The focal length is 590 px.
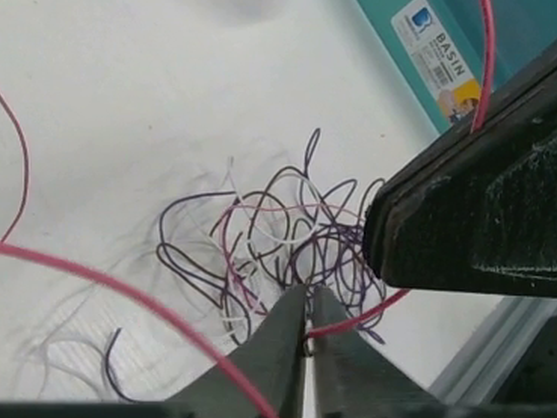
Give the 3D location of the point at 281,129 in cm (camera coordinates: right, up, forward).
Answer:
(-0.1, 6.0, 44.9)

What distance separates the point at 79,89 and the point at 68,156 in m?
0.047

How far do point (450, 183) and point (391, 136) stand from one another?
17.60 inches

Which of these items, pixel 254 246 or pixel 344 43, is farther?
pixel 344 43

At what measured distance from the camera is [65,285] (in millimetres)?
317

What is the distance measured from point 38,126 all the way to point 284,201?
0.548 feet

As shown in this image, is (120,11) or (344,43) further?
(344,43)

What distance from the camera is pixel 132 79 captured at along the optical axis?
1.284 ft

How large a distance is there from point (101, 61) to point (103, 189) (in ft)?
0.296

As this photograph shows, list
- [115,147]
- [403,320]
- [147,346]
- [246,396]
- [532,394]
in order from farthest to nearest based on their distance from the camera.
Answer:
1. [532,394]
2. [403,320]
3. [115,147]
4. [147,346]
5. [246,396]

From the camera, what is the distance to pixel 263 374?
8.7 cm

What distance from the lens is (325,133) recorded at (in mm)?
474

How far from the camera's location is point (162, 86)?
40.2 centimetres

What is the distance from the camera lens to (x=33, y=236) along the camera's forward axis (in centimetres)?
31.9

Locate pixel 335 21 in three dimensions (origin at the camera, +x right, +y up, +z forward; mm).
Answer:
(49, 169, 538)

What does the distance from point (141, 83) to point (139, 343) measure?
0.171 m

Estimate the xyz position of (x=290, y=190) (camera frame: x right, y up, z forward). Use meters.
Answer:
(0.005, 0.013, 0.430)

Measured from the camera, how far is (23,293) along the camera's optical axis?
0.999 ft

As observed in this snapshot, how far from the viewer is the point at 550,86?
8.2cm

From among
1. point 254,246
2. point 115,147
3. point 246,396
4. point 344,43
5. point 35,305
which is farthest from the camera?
point 344,43

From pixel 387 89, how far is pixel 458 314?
21.2 cm

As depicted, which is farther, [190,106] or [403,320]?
[403,320]

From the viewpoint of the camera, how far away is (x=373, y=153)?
49.8cm
